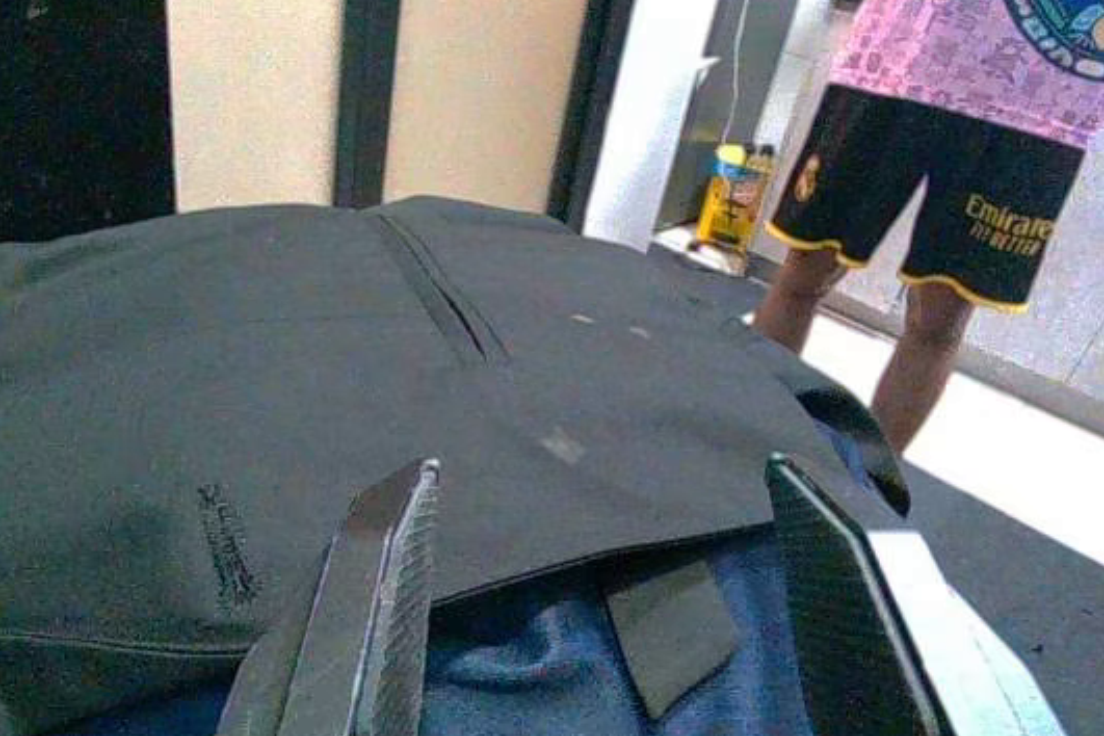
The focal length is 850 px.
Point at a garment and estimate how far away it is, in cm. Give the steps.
Position in the image: (1001, 181)
Opposite edges: (801, 159), (1050, 232)
Size in the image = sqrt((1050 - 801)^2 + (232 - 159)^2) = 259 px
Actual size ≈ 30.2 cm
Depth = focal length * actual size / size in the image = 850 * 30.2 / 259 = 99.1 cm
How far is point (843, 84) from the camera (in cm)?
103.7
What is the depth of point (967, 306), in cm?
109.6
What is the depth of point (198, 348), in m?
0.21
